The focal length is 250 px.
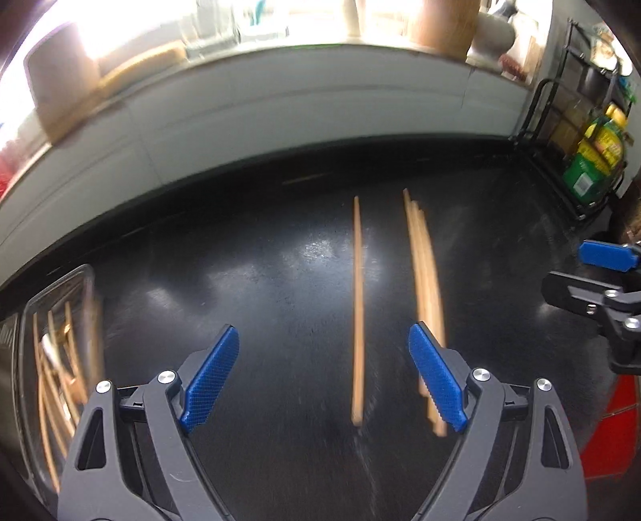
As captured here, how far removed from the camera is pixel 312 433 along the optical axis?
15.5 cm

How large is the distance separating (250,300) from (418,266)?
16.7 cm

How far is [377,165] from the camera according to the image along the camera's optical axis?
327mm

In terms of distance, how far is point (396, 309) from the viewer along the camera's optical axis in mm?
213

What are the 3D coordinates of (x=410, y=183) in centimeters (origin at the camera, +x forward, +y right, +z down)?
(30.8, 12.1, -10.4)

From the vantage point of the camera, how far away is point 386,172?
31.9 centimetres

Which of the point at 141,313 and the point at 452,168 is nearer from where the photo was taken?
the point at 141,313

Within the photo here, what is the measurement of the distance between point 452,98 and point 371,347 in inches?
14.26

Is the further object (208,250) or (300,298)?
(208,250)

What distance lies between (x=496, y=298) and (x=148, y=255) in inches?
15.89

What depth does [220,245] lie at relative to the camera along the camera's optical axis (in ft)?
0.823

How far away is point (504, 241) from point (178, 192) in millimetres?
423

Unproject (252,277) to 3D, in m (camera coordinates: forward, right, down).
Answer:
(0.231, -0.066, 0.017)

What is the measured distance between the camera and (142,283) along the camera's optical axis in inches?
8.80

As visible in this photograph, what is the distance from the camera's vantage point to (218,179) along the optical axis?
0.270 meters

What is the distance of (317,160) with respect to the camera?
297mm

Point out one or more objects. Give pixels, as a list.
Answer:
- clear tray [60,360]

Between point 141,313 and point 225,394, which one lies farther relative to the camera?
point 141,313
